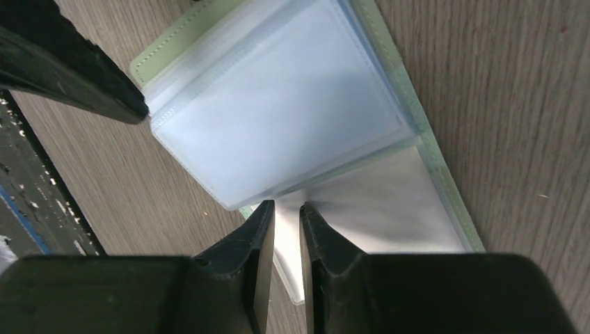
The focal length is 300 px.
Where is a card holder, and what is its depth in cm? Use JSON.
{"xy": [279, 117], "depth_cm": 11.7}
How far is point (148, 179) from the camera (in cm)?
17.7
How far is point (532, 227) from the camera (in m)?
0.124
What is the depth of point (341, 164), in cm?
12.7
